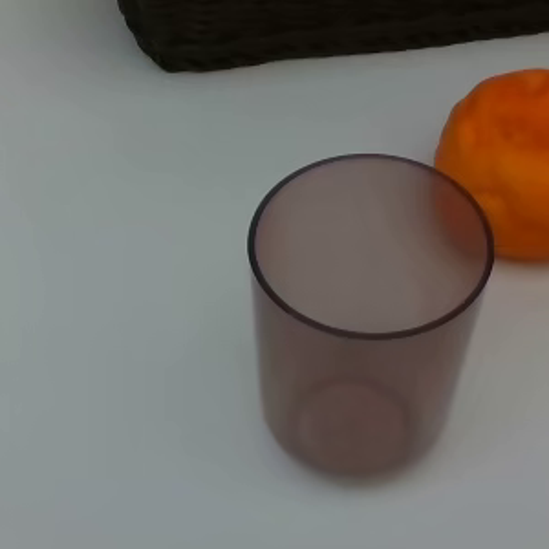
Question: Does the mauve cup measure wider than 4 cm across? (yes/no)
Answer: Yes.

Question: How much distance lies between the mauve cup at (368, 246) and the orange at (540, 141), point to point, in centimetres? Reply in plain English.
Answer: It's about 9.2 cm.

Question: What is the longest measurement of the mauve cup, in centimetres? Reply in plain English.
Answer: Estimated 10.9 cm.

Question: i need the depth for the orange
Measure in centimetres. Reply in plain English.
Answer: I'd say 41.7 cm.

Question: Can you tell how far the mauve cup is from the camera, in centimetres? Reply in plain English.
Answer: About 37.6 cm from the camera.

